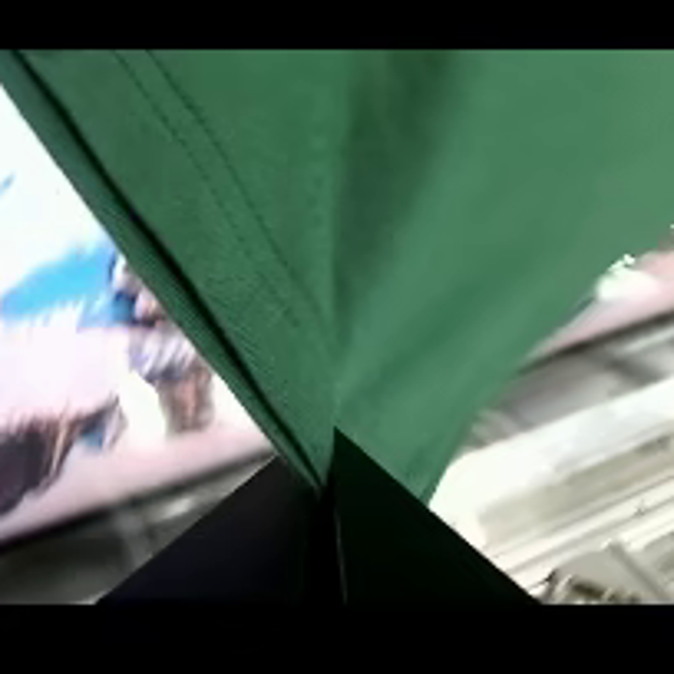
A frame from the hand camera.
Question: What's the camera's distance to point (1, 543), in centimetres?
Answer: Roughly 27.2 cm from the viewpoint.

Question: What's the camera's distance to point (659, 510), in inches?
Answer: Somewhere near 18.3 in.

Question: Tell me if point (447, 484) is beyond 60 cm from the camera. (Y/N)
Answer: N

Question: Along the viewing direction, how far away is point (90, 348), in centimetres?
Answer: Estimated at 24.7 cm.

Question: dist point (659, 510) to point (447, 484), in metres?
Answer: ~0.174 m

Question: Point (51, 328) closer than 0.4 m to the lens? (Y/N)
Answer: Y

